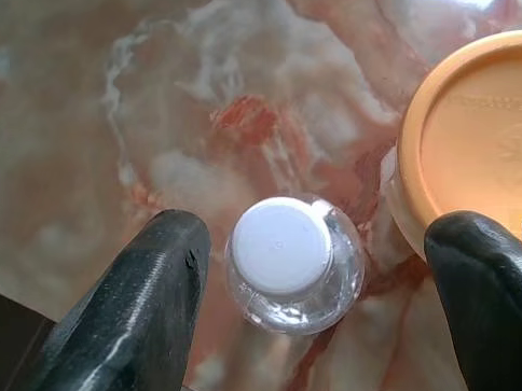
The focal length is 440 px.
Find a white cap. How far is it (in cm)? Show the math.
Location: (282, 240)
Edges: (232, 246), (331, 246)
Span in the image = 331 - 232 = 99 px
True span ≈ 2.7 cm
Depth = focal length × true span / span in the image = 440 × 2.7 / 99 = 12.0 cm
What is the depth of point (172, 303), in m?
0.071
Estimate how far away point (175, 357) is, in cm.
7.4
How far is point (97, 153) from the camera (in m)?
0.275
